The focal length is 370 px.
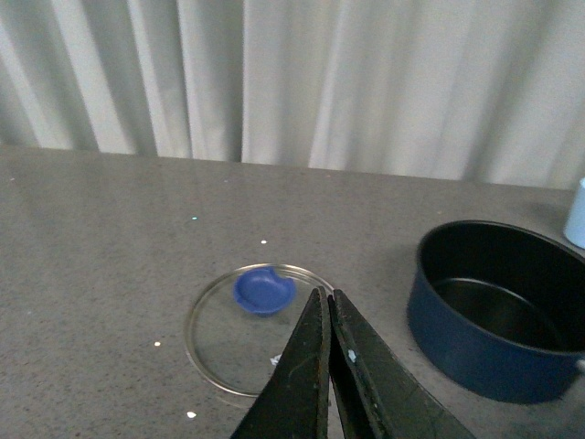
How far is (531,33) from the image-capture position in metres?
0.533

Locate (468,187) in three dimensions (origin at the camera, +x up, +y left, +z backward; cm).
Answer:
(6.6, -31.3, -64.2)

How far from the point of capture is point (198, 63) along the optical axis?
0.598 meters

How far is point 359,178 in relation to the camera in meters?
0.662

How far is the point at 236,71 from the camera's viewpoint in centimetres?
63.6

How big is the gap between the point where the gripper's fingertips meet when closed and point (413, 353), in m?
0.295

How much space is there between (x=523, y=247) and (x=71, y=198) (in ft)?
2.143

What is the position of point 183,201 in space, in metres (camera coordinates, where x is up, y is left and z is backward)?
(0.038, 0.176, -0.592)

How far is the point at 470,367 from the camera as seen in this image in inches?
12.10

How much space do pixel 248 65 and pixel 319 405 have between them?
609 mm

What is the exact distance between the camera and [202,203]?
58.7 cm

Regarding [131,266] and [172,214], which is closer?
[131,266]

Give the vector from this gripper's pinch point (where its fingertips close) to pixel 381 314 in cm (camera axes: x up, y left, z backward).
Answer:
(-7.5, -8.9, -29.4)

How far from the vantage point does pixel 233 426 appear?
292mm

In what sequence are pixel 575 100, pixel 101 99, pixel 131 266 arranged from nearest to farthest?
1. pixel 131 266
2. pixel 575 100
3. pixel 101 99

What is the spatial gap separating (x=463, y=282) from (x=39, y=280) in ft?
1.672

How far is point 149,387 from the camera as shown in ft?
1.051

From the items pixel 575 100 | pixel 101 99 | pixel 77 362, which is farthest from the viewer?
pixel 101 99

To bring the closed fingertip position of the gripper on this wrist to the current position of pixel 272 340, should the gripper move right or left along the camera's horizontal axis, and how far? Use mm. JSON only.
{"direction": "left", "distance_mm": 28}

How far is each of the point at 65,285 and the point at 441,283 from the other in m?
0.444

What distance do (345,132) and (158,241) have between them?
36.2 centimetres

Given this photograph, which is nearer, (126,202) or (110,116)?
(126,202)

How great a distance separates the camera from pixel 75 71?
639 millimetres

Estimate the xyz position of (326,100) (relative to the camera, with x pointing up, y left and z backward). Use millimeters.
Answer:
(208, -58, -605)

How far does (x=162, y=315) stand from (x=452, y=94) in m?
0.527

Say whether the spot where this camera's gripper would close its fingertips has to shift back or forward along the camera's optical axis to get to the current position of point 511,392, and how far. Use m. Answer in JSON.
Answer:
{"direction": "forward", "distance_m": 0.202}

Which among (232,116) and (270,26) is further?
(232,116)
